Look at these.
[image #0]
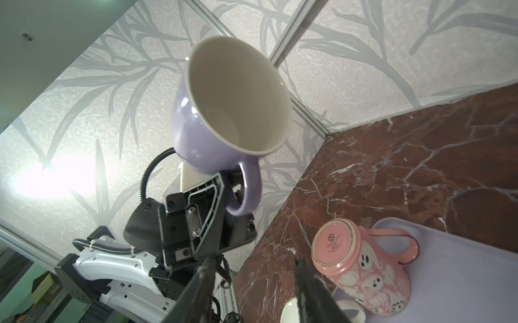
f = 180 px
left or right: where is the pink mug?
Right
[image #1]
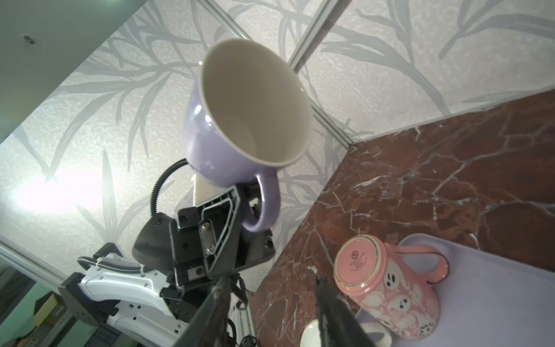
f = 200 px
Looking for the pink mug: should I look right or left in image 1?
Right
